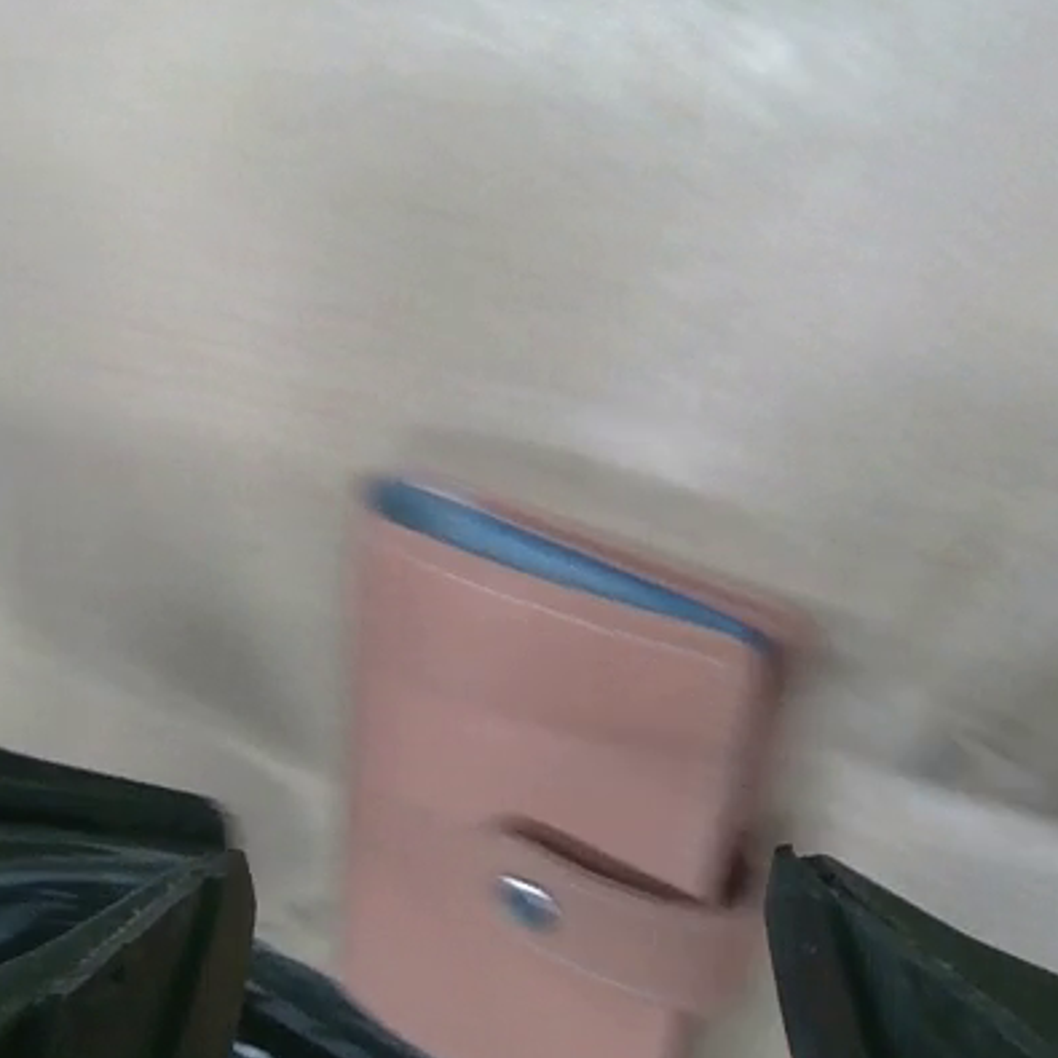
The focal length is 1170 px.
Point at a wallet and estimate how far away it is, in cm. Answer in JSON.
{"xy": [574, 670], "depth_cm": 17.6}
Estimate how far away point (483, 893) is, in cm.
19.1
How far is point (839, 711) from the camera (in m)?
0.168
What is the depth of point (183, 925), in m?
0.132
